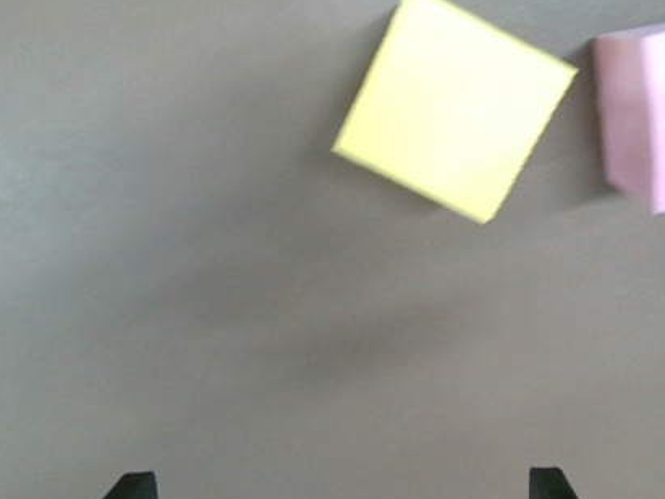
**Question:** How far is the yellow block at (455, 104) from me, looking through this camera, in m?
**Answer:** 0.213 m

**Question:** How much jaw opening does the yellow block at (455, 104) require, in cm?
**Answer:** 6.3 cm

